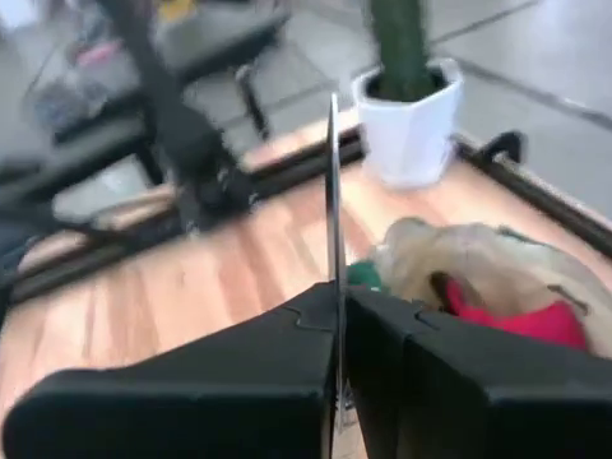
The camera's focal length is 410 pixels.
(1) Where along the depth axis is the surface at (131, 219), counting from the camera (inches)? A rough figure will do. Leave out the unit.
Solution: 28
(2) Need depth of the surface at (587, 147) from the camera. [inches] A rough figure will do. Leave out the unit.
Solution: 74
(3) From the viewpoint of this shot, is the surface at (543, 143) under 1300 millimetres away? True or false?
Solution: false
